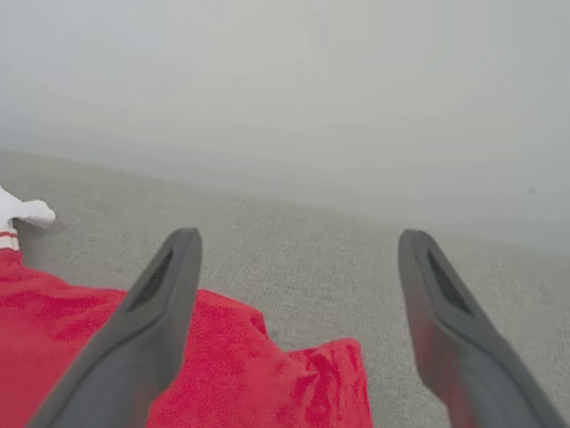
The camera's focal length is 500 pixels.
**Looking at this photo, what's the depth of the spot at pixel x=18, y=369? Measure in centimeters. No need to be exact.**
Maybe 30cm.

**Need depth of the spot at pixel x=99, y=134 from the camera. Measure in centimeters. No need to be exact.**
69cm or so.

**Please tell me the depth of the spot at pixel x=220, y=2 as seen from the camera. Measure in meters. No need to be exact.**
That's 0.53m.

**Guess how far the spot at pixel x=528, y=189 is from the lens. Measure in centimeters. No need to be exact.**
I'd say 57cm.

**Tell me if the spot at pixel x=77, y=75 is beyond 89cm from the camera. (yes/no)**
no

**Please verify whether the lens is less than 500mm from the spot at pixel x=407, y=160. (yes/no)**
no

